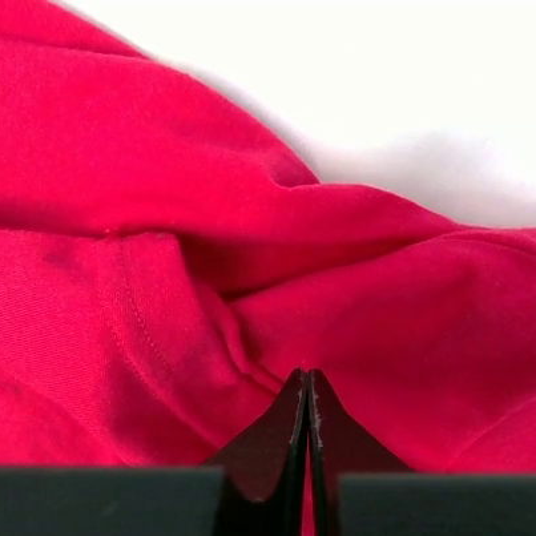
Which way to the red cloth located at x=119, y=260 from the tool tip, left or right?
(a) left
(b) right
Answer:
(a)
